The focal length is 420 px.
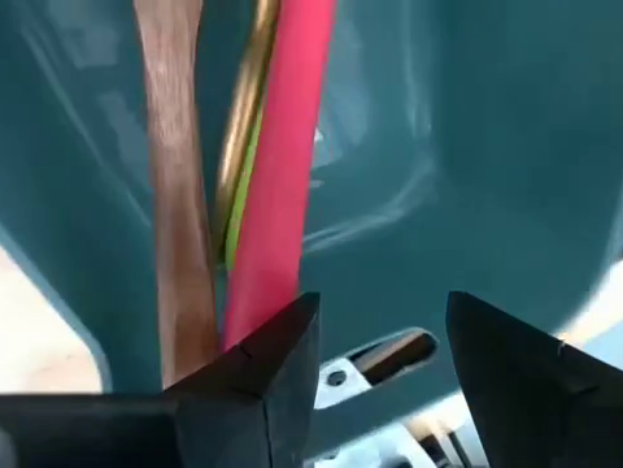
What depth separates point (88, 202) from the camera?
0.14 meters

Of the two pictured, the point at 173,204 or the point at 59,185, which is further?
the point at 59,185

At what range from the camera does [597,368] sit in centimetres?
6.1

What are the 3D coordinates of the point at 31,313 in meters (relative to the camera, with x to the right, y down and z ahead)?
(-0.107, 0.031, 0.168)

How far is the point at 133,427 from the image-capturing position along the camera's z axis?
36 mm

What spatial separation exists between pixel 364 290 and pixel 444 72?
95mm

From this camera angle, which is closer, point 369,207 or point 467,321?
point 467,321

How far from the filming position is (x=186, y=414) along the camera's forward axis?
36 mm

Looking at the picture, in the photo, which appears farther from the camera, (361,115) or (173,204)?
(361,115)

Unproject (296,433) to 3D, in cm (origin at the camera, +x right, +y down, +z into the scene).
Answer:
(-0.3, 3.7, 7.8)

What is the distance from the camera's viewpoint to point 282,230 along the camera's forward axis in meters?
0.09

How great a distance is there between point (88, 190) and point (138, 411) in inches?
4.95

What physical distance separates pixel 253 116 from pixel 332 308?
0.09 metres

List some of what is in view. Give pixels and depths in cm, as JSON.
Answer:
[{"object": "gold spoon handle", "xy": [251, 91], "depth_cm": 11.0}, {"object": "wooden spoon", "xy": [178, 183], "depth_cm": 9.9}, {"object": "red utensil", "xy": [282, 156], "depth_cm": 9.1}]

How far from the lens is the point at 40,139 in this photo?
12.6 cm

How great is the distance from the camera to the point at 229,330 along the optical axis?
3.76 inches

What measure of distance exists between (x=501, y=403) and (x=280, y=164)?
0.06 m

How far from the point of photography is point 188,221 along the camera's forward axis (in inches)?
3.94
